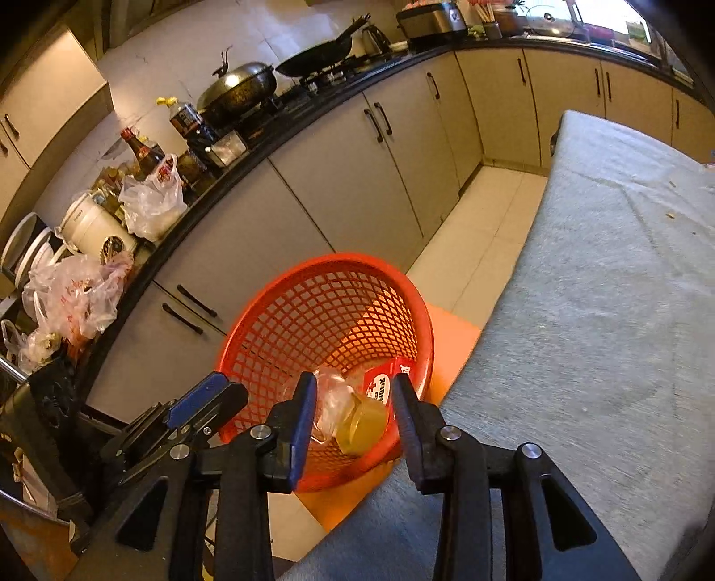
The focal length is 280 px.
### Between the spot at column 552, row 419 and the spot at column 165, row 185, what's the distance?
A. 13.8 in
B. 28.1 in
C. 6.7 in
B. 28.1 in

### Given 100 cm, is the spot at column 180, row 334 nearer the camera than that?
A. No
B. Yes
B. Yes

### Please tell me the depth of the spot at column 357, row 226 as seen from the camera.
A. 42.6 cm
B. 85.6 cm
B. 85.6 cm

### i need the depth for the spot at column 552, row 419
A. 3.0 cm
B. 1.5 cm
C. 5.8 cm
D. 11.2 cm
D. 11.2 cm

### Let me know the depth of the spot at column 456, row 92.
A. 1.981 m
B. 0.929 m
B. 0.929 m

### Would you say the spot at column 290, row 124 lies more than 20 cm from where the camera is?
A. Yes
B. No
A. Yes

